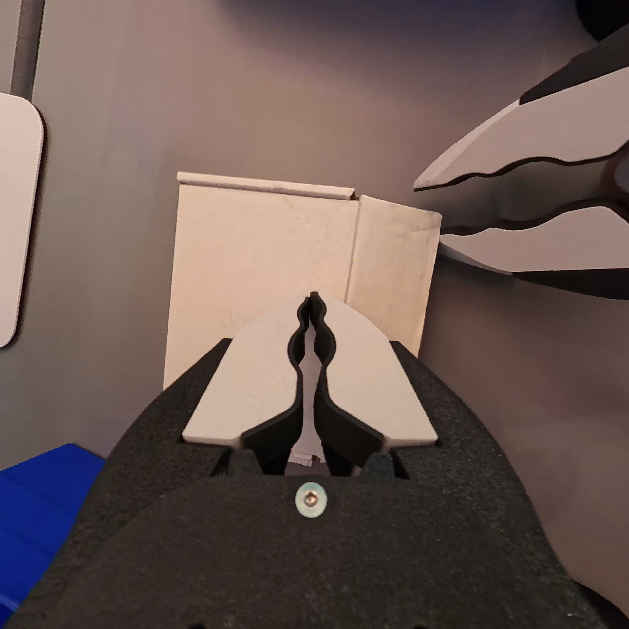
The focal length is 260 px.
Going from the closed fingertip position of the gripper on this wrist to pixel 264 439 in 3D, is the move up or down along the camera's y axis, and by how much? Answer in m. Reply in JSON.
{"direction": "down", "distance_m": 0.040}

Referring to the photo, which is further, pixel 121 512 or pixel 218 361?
pixel 218 361

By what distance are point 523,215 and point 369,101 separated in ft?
0.419

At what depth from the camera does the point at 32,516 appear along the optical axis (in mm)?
176

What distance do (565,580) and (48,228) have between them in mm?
357

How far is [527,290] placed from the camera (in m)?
0.173

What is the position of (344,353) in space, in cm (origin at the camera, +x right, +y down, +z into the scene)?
(1.0, 1.3, 8.9)

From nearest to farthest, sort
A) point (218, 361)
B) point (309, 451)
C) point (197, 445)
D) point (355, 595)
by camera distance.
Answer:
1. point (355, 595)
2. point (197, 445)
3. point (218, 361)
4. point (309, 451)

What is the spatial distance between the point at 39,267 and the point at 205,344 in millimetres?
211

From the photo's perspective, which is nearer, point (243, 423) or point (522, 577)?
point (522, 577)

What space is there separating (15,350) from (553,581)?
386 mm

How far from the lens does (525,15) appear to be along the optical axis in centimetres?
16.1

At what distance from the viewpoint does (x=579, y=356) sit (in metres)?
0.171

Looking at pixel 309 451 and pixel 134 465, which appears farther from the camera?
pixel 309 451

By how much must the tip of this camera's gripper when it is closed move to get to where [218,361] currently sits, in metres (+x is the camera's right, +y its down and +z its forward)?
(-0.030, 0.024, -0.058)

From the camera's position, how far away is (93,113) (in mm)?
218

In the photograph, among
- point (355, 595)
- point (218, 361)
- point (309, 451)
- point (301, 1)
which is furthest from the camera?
point (301, 1)

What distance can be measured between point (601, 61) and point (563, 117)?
16 mm

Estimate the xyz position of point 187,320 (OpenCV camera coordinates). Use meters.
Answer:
(-0.076, 0.003, 0.159)

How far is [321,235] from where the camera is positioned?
0.141 metres

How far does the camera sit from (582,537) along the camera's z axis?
17.9 cm

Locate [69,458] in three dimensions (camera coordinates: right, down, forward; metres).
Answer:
(-0.213, 0.125, 0.229)

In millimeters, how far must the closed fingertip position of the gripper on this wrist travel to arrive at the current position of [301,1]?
212

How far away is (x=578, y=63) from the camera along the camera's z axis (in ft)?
0.312

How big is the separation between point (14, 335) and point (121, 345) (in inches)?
4.61

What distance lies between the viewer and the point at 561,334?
0.564ft

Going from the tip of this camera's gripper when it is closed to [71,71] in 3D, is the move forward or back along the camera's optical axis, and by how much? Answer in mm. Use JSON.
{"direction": "forward", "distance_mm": 74}
